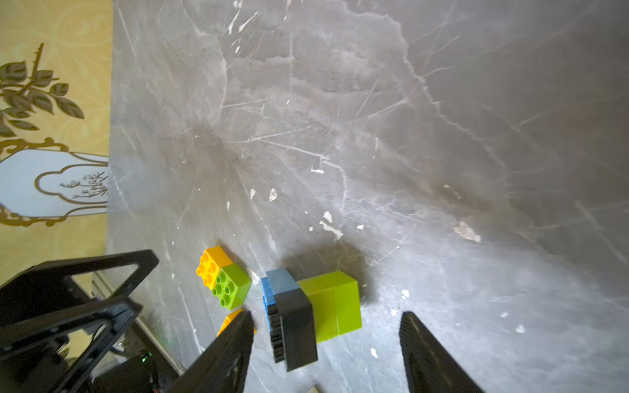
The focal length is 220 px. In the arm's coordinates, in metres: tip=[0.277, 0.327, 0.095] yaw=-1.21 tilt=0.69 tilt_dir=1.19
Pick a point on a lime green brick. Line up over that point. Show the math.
Lime green brick: at (315, 287)
Where the gripper would land: (383, 265)
Error right in the image ≈ -0.035 m
Error up in the image ≈ -0.009 m
Image right, in the arm's axes = (cos(yaw), sin(yaw)) = (cos(-1.21), sin(-1.21)) = (0.353, -0.936)
Image up, in the arm's axes = (-sin(yaw), cos(yaw)) = (0.936, 0.353)
Move = error right × image right + error up × image up = -0.035 × (0.353, -0.936) + (-0.009) × (0.936, 0.353) = (-0.021, 0.030) m
Target = tip + move = (0.277, 0.327) + (-0.021, 0.030) = (0.256, 0.357) m
Distance to move = √((-0.021)² + 0.030²) = 0.037 m
Lined up already (within 0.02 m)? 0.037 ≥ 0.02, so no
